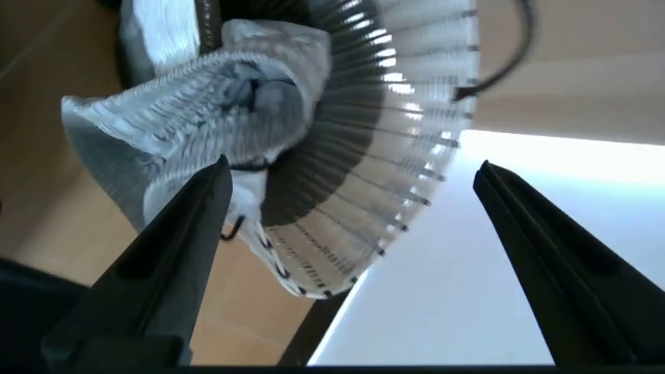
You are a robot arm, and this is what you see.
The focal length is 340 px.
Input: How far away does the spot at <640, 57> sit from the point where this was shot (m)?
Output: 0.619 metres
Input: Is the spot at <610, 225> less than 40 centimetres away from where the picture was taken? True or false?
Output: False
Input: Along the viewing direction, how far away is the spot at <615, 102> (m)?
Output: 0.663 metres
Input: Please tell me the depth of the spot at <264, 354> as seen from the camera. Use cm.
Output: 93.6 centimetres
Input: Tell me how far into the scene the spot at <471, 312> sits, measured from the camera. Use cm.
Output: 75.3 centimetres
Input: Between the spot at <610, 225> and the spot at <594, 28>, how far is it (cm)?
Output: 39.1 centimetres
